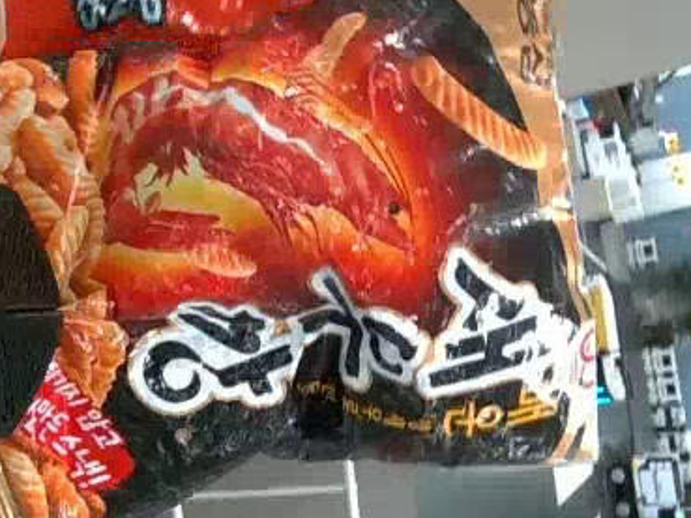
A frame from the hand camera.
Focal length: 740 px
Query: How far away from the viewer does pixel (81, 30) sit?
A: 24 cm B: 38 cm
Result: A
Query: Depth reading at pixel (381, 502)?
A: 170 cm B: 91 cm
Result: B
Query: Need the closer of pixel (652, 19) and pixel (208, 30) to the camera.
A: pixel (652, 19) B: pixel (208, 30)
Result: B
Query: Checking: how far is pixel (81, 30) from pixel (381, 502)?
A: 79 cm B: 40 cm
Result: A
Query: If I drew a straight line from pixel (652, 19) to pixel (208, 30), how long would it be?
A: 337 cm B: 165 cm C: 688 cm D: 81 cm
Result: B
